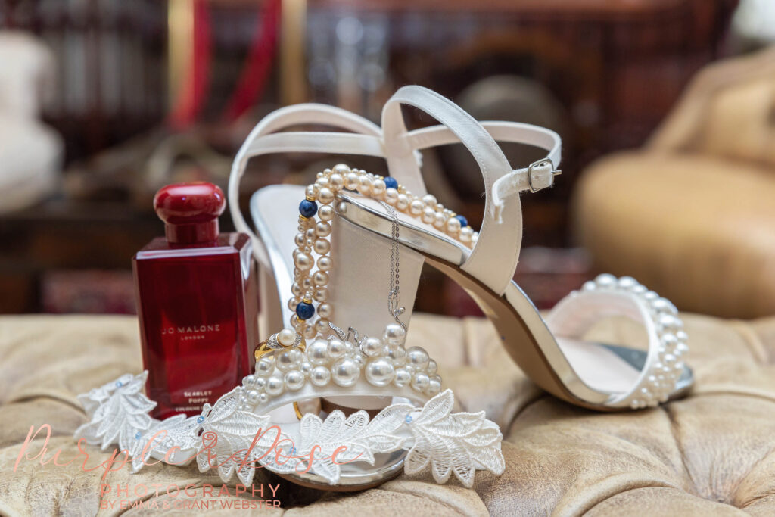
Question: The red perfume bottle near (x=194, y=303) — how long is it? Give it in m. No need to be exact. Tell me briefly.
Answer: Looks like 0.13 m.

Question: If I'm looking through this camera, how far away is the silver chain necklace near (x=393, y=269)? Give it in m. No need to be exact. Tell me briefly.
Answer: Around 0.54 m.

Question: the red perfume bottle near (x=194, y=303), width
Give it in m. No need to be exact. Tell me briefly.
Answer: I'd put it at 0.07 m.

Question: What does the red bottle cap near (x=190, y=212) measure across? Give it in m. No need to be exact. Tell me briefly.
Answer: About 0.04 m.

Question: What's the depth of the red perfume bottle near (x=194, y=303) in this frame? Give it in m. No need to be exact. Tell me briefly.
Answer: 0.57 m or so.

